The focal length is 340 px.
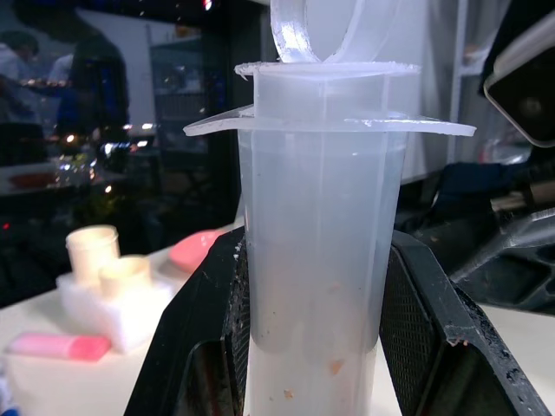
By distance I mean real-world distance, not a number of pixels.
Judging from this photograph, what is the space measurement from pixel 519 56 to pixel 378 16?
94mm

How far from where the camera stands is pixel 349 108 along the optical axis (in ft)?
0.22

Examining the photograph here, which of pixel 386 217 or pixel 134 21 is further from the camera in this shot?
pixel 134 21

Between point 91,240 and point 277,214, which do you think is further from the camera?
point 91,240

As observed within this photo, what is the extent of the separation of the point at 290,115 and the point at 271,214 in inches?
0.82

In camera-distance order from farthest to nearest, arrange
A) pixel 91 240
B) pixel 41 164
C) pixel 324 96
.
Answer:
1. pixel 41 164
2. pixel 91 240
3. pixel 324 96

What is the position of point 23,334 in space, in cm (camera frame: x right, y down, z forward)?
(-31.7, 15.6, 41.7)

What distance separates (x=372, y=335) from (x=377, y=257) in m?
0.02

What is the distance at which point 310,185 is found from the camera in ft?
0.23

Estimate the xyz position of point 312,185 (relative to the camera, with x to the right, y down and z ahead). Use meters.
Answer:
(0.007, -0.005, 0.069)

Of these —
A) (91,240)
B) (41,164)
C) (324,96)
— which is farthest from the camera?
(41,164)

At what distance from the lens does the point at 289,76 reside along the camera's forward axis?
6.6 centimetres

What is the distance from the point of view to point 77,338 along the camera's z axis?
407mm

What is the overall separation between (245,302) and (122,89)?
1.00 meters

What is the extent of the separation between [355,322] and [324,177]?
3.6 cm

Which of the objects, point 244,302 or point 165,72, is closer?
point 244,302

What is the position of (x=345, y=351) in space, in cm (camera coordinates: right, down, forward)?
(1.6, 3.4, 8.2)

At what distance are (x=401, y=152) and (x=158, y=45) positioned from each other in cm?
103.7

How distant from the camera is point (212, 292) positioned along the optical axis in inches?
2.67

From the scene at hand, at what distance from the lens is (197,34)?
3.262 feet

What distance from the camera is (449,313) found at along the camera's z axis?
0.06 metres

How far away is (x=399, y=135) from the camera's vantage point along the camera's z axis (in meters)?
0.07

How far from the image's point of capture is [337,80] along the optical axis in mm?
65
